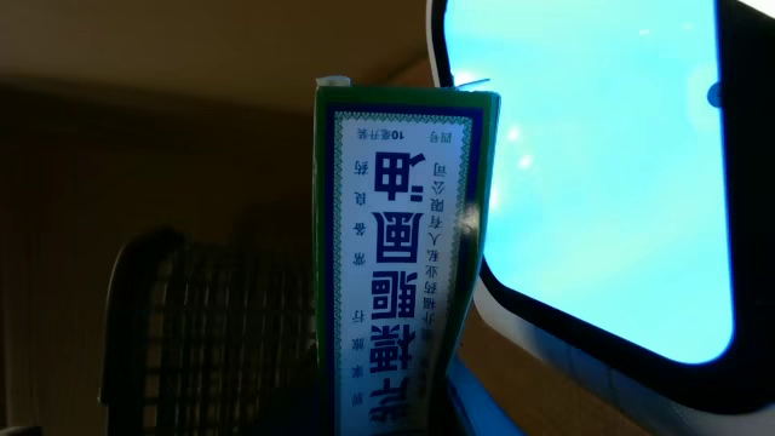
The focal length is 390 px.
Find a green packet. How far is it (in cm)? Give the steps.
Position in the image: (405, 139)
Edges: (315, 260), (478, 264)
Size in the image = √((478 − 315)² + (264 − 260)²) = 163 px
Real size ≈ 2.8 cm
Depth = focal length × real size ÷ size in the image = 390 × 2.8 ÷ 163 = 6.7 cm
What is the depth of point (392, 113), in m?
0.061
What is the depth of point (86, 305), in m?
0.779
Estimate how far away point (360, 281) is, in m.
0.067
